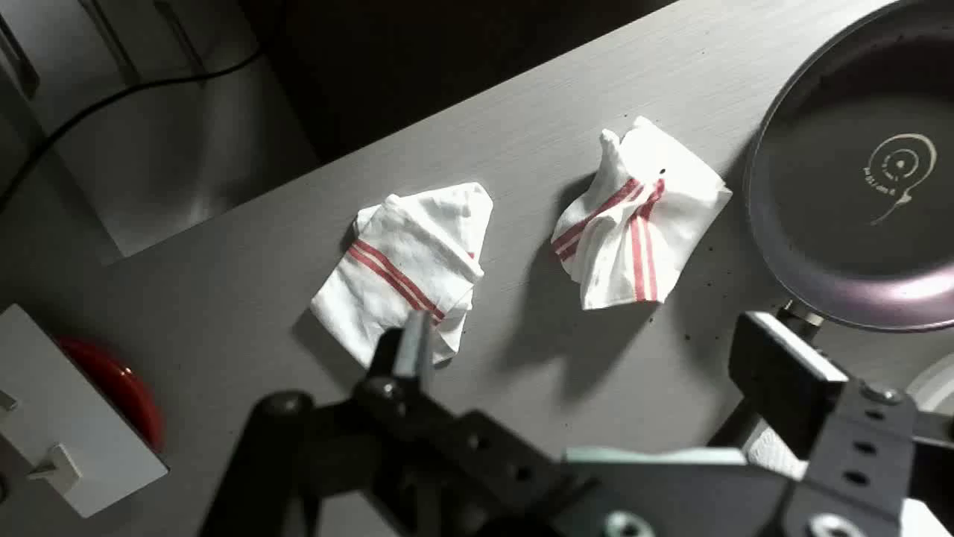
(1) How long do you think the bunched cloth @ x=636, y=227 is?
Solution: 19.2 cm
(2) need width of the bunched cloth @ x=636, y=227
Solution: 13.0 cm
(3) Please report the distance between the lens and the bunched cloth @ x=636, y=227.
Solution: 55.4 cm
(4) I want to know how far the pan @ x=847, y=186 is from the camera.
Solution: 55.1 cm
